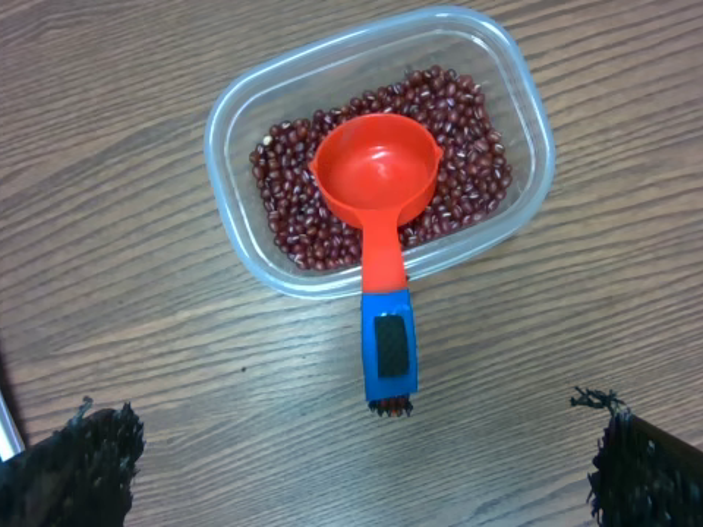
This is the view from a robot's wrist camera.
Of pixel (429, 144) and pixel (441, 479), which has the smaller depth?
pixel (429, 144)

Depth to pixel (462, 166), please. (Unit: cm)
25.8cm

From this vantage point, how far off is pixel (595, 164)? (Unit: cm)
28.7cm

